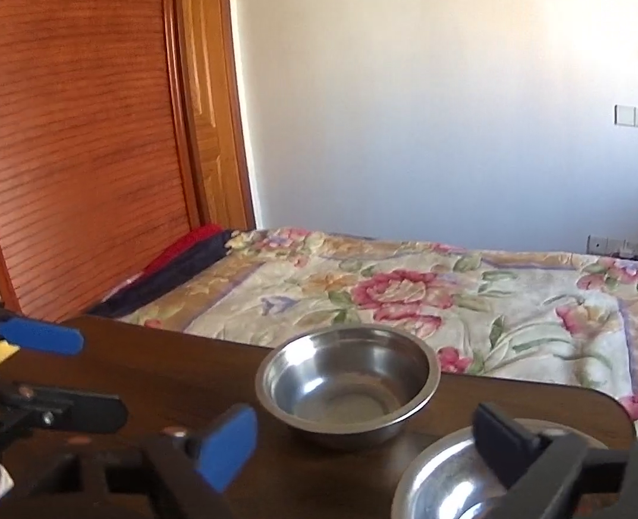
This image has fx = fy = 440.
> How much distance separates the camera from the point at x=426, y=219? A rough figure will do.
approx. 7 feet
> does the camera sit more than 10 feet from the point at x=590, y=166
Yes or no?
no
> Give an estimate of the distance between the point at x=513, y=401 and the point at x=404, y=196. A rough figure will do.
approx. 6 feet
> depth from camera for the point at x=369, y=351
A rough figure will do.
approx. 1 foot
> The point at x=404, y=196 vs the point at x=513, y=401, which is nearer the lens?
the point at x=513, y=401
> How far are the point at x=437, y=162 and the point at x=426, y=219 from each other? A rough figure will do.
approx. 1 foot
